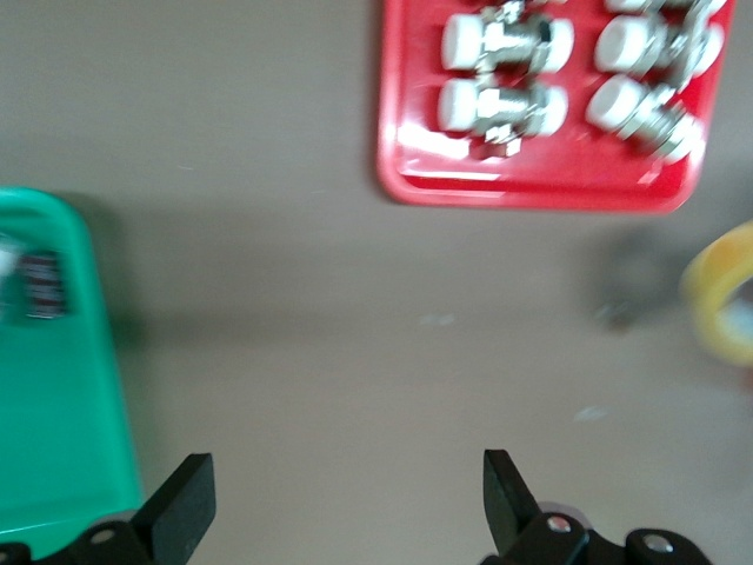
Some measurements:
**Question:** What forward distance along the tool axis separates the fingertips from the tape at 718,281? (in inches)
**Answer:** 8.1 inches.

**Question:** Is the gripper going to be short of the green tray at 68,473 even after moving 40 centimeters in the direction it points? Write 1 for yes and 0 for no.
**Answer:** 0

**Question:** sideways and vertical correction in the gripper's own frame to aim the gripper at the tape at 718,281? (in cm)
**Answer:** Right: 28.2 centimeters and up: 4.9 centimeters.

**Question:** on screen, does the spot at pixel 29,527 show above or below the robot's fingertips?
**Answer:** Below.

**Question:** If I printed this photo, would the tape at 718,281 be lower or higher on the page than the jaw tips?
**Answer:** Higher.

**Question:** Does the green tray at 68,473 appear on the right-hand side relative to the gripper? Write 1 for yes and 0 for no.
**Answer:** 0

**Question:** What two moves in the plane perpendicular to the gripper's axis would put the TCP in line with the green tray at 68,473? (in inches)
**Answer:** Left: 11.0 inches and down: 5.2 inches.

